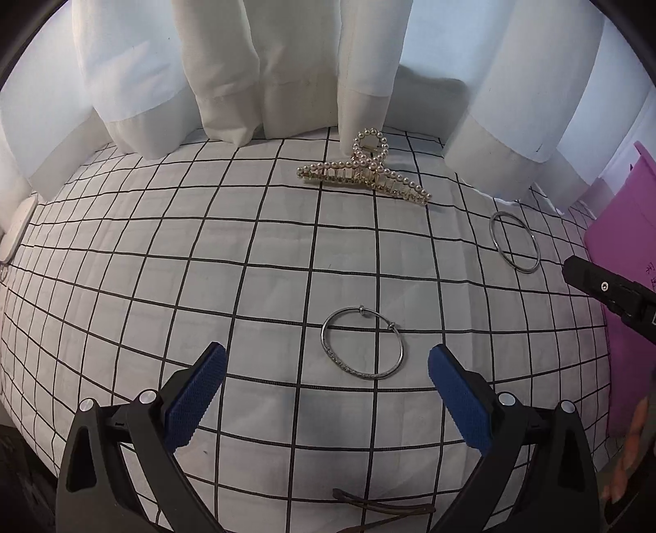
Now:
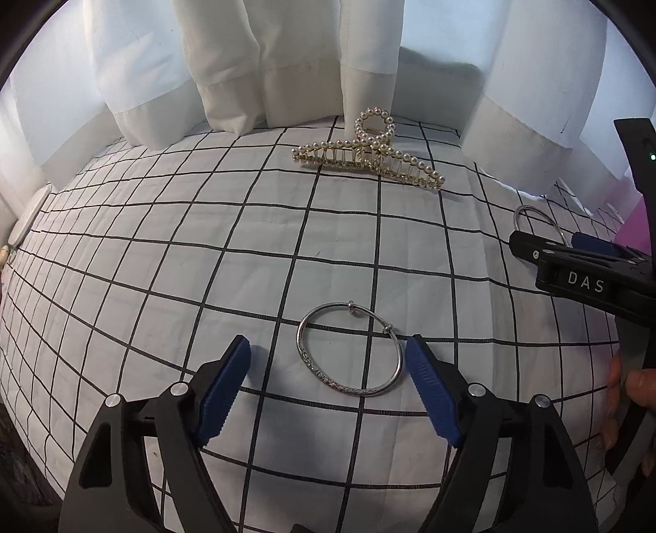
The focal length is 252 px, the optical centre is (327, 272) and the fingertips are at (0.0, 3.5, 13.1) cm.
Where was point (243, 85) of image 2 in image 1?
[244, 99]
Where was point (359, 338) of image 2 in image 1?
[369, 334]
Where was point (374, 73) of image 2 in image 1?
[372, 95]
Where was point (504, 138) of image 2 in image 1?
[485, 155]
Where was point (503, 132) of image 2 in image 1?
[484, 150]
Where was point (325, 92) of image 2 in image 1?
[321, 106]
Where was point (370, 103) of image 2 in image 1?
[365, 122]
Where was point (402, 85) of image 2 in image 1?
[393, 101]
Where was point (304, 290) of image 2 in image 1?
[321, 298]
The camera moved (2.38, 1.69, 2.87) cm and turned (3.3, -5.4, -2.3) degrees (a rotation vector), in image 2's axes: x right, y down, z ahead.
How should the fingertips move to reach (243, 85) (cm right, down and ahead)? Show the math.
Match in image 1: (244, 99)
Lens distortion: too large to triangulate
Depth by eye ≈ 17.8 cm
Right of the camera ≈ -7.8 cm
Down from the camera ≈ -17.6 cm
Offset = (right, down, depth) − fingertips = (-7.8, -17.6, 17.8) − (0.0, 3.5, 13.1) = (-7.8, -21.1, 4.7) cm
If I closed now, would that point be between the fingertips? no
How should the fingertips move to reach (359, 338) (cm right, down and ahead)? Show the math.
Match in image 1: (369, 334)
Lens distortion: small
With the camera's turn undone = (369, 334) rotated by (-3.3, 5.4, 2.3) degrees = (392, 353)
Parallax in x = 392 − 359 = 33 px
Pixels from centre = 392 − 327 = 65 px
Depth = (focal length × move right − pixels from centre × move ahead) / parallax = (252 × 2.38 − 65 × 2.87) / 33 = (599.76 − 186.55) / 33 = 413.21 / 33 = 12.5 cm
Right of the camera ≈ 1.7 cm
Down from the camera ≈ 3.4 cm
Offset = (right, down, depth) − fingertips = (1.7, 3.4, 12.5) − (0.0, 3.5, 13.1) = (1.7, -0.1, -0.6) cm
If I closed now, would that point be between the fingertips? yes
